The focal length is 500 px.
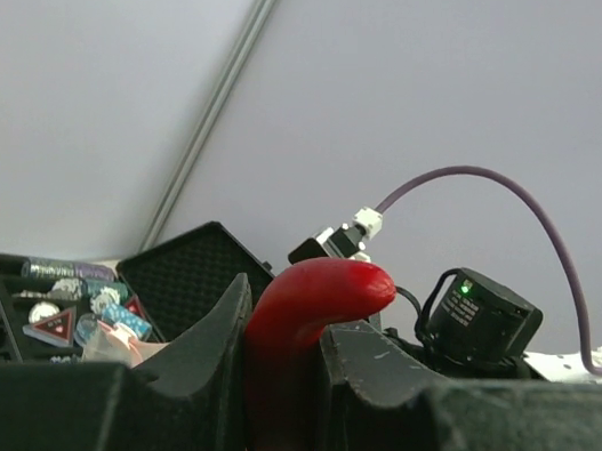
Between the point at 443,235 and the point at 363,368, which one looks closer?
the point at 363,368

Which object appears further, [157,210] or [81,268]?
[157,210]

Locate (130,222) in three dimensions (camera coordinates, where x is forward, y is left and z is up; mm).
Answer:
(1019, 357, 8)

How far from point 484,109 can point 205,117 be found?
0.539m

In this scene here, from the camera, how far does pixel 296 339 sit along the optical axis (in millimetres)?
96

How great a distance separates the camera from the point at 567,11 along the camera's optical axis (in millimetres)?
738

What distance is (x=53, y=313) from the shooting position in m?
0.648

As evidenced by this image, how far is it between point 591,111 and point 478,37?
0.205 meters

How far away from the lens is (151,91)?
0.866m

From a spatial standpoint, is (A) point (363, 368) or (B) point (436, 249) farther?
(B) point (436, 249)

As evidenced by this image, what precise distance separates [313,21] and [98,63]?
40.1 cm

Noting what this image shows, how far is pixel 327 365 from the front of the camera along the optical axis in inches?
3.52

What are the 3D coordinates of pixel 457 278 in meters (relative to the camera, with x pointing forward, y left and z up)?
(0.366, -0.114, -0.038)

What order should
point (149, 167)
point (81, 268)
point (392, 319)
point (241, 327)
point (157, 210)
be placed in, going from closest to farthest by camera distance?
point (241, 327) < point (81, 268) < point (392, 319) < point (149, 167) < point (157, 210)

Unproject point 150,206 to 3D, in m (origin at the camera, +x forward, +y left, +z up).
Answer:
(1.042, 0.323, 0.042)

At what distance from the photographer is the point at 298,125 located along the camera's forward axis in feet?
3.084

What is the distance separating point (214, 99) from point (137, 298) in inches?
17.51

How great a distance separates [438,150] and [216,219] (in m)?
0.465

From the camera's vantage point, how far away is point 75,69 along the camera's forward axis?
72.0 centimetres

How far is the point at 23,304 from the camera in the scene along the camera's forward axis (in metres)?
0.641

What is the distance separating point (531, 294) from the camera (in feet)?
2.507

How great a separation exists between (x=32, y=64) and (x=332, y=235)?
1.759ft

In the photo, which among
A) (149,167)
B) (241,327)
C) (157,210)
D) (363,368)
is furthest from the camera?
(157,210)
